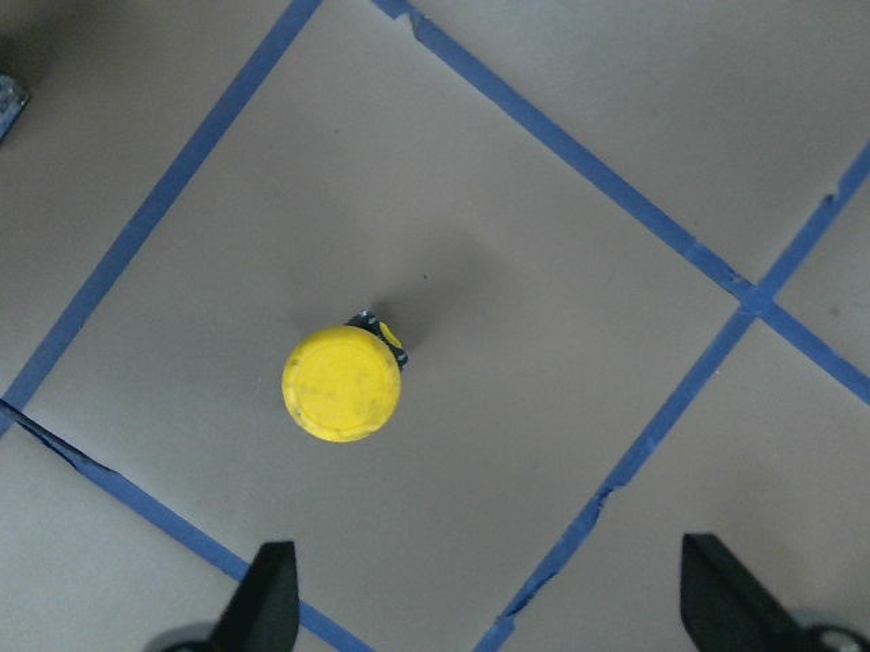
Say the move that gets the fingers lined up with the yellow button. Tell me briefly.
The move is 4 cm to the left and 3 cm up.

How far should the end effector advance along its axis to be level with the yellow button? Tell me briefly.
About 5 cm.

